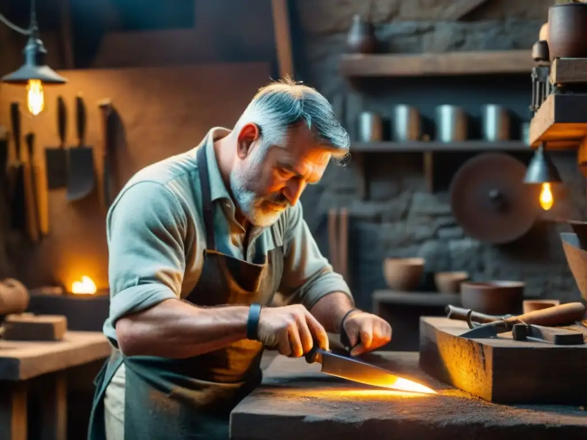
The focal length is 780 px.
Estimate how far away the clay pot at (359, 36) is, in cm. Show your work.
Opposite edges: (359, 14), (359, 52)
Physical size ≈ 28.6 cm
Apparent size = 52 − 14 = 38 px
Distance = focal length × physical size / apparent size = 780 × 28.6 / 38 = 587.1 cm
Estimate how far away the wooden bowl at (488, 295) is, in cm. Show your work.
Opposite edges: (460, 297), (523, 297)
Physical size ≈ 33.8 cm
Apparent size = 523 − 460 = 63 px
Distance = focal length × physical size / apparent size = 780 × 33.8 / 63 = 418.5 cm
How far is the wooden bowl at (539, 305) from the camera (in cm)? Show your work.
Opposite edges: (522, 308), (559, 300)
Physical size ≈ 13.8 cm
Apparent size = √((559 − 522)² + (308 − 300)²) = 38 px
Distance = focal length × physical size / apparent size = 780 × 13.8 / 38 = 283.3 cm
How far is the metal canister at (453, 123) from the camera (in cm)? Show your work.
Opposite edges: (449, 104), (449, 142)
Physical size ≈ 27.8 cm
Apparent size = 142 − 104 = 38 px
Distance = focal length × physical size / apparent size = 780 × 27.8 / 38 = 570.6 cm
